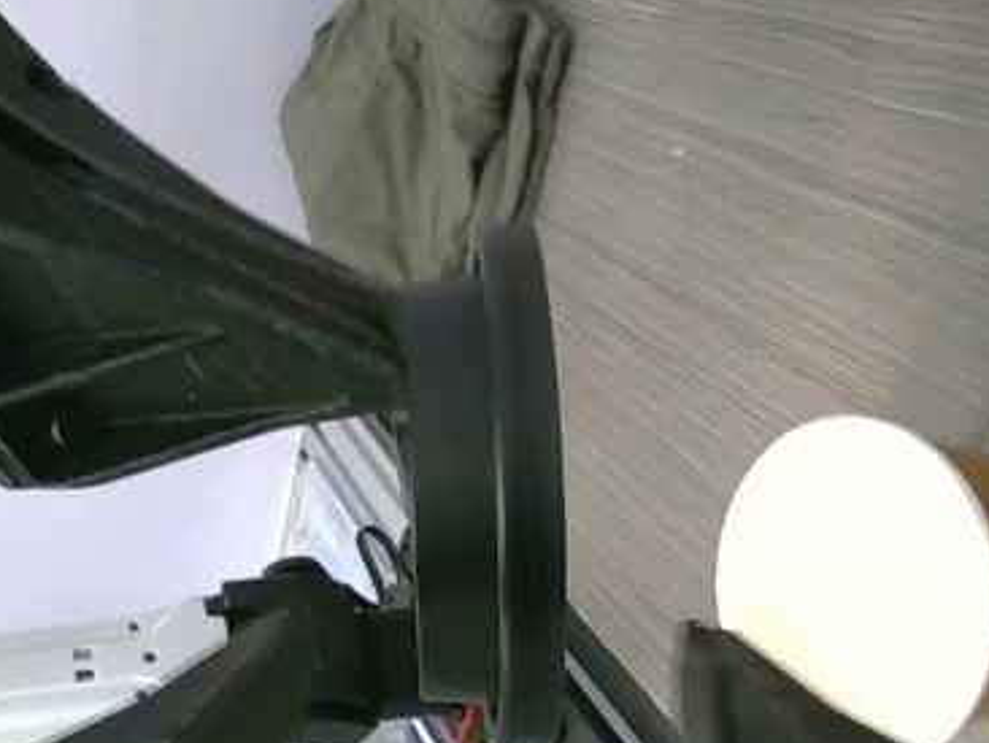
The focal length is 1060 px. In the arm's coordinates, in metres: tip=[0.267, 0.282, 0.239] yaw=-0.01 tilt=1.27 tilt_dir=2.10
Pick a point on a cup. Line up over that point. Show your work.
Cup: at (941, 587)
Spot straight below the gripper: (489, 645)
Offset right in the picture: about -0.025 m (measured parallel to the ground, though from here the point appears right of the landing spot)
Offset up in the picture: about 0.011 m
Picture right, in the arm's axes = (cos(yaw), sin(yaw)) = (cos(-0.01), sin(-0.01)) = (1.000, -0.010)
Picture up, in the arm's axes = (-sin(yaw), cos(yaw)) = (0.010, 1.000)
Move = offset right * picture right + offset up * picture up = -0.025 * (1.000, -0.010) + 0.011 * (0.010, 1.000) = (-0.025, 0.011) m
Goal = tip + move = (0.267, 0.282) + (-0.025, 0.011) = (0.242, 0.293) m
Length of the move = sqrt((-0.025)^2 + 0.011^2) = 0.027 m
Lined up before the move (within 0.02 m)? 0.027 >= 0.02, so no
